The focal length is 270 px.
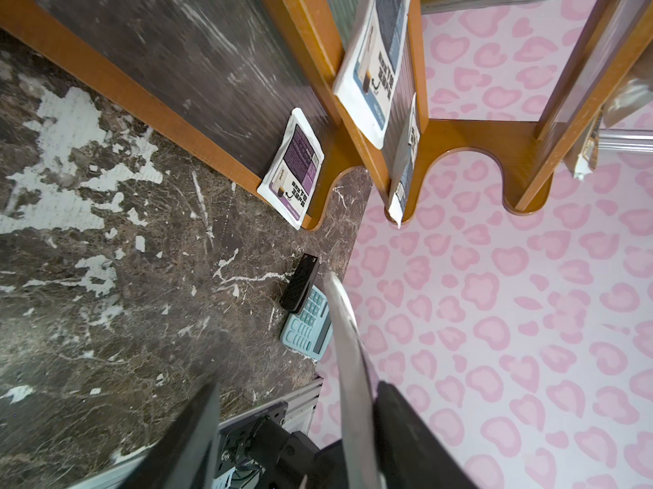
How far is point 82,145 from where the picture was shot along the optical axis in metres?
0.178

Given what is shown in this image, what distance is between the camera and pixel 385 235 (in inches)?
32.47

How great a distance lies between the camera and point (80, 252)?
0.625ft

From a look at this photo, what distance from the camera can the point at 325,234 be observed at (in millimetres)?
571

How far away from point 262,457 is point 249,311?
0.234m

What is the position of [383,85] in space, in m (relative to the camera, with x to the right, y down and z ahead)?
(0.041, -0.111, 0.209)

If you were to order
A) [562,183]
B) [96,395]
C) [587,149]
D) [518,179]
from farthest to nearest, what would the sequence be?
[562,183]
[518,179]
[587,149]
[96,395]

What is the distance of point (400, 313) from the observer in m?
0.767

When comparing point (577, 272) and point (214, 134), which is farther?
point (577, 272)

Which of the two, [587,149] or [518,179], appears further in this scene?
[518,179]

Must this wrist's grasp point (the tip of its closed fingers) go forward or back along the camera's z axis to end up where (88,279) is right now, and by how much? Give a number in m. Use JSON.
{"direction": "forward", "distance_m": 0.105}

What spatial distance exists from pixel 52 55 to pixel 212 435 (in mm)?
206

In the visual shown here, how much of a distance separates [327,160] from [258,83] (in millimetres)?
175

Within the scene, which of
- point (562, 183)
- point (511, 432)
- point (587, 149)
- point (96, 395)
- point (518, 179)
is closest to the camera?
point (96, 395)

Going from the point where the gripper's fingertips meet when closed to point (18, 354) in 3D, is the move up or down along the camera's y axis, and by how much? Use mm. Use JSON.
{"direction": "down", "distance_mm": 22}

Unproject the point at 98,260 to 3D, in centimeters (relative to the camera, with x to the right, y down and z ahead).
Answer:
(-18.4, 1.2, 20.3)

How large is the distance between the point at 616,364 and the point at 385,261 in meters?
0.491

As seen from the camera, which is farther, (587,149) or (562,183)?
(562,183)

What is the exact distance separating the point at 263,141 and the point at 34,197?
0.713ft

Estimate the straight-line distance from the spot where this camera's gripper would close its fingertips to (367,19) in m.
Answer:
0.184

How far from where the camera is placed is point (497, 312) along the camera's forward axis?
69.7cm

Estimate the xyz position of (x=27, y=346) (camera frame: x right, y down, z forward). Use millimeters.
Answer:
(-213, 68, 174)

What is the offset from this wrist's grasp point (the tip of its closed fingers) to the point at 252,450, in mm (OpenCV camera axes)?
(-118, 276, 357)

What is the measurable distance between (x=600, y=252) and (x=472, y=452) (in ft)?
1.637

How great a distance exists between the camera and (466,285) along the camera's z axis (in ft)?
2.397

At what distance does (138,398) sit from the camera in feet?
0.866

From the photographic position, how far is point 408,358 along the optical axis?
28.96 inches
